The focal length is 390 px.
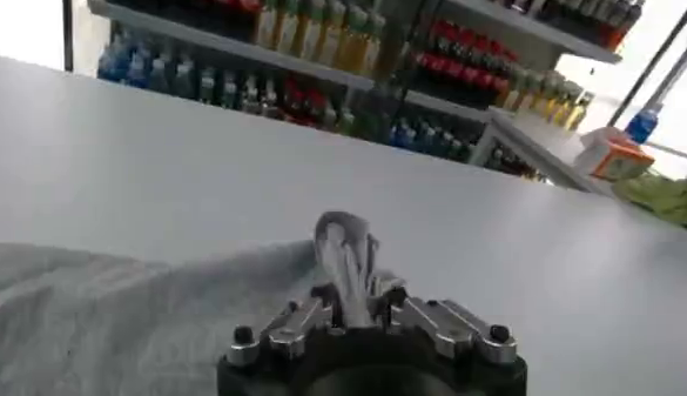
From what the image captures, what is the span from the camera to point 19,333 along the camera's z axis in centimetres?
21.3

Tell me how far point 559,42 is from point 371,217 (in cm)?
144.7

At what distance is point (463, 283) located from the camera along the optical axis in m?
0.401

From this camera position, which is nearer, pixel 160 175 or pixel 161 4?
pixel 160 175

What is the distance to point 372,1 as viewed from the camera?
5.177 ft

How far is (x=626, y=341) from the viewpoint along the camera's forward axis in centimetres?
41.4

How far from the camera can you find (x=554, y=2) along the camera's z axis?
1434mm

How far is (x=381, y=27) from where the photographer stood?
130.2 centimetres

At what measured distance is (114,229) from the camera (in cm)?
30.4

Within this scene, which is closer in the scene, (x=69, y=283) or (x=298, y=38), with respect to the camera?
(x=69, y=283)

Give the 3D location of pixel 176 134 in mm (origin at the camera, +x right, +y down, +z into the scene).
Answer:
(-200, -76, 458)

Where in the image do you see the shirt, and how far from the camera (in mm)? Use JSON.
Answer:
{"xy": [88, 316], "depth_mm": 229}

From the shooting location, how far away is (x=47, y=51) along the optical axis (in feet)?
4.034

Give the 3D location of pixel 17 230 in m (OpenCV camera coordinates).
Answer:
(-0.235, 0.024, 0.271)

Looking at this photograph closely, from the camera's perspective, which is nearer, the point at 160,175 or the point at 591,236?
the point at 160,175

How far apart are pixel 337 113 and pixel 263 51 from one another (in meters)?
0.372

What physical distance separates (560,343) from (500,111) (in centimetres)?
111.7

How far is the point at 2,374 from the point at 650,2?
2662 mm
